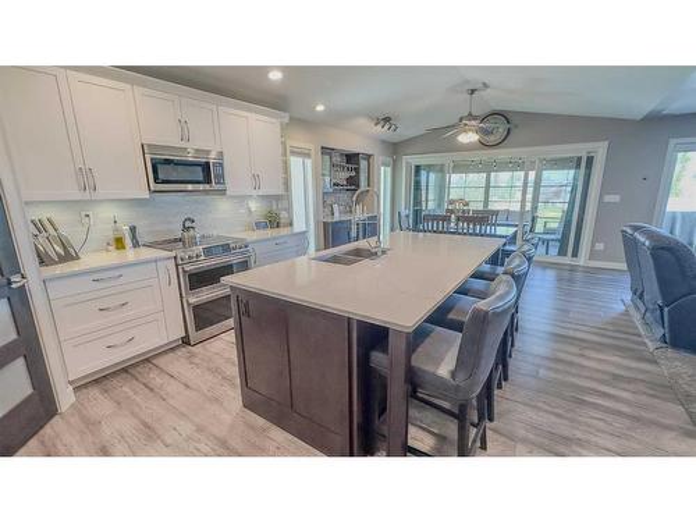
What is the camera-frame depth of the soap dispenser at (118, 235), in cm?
259.6
